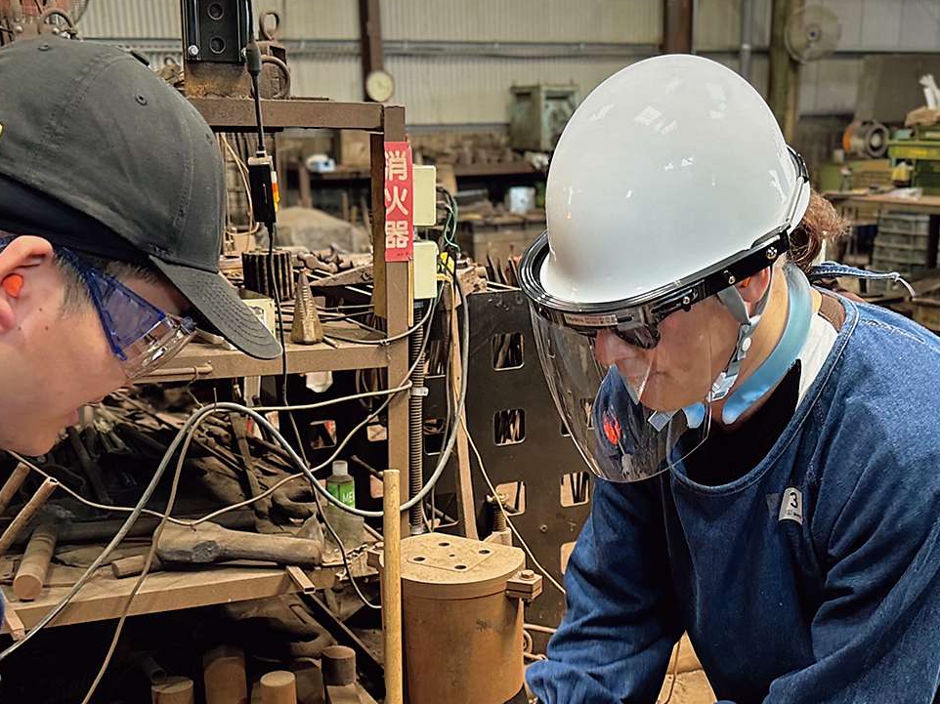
Query: Distance from camera: which is greater, the black baseball cap at (x=83, y=169) or the surface at (x=822, y=437)?
Result: the surface at (x=822, y=437)
Query: How far off is the clear face shield at (x=641, y=365) from the white hard hat at (x=665, y=183)? Round it. Don't use digits.
Result: sixteen centimetres
Query: For this image, determine the depth of the surface at (x=898, y=698). Round it. Don't use digits.
Result: one hundred thirty-four centimetres
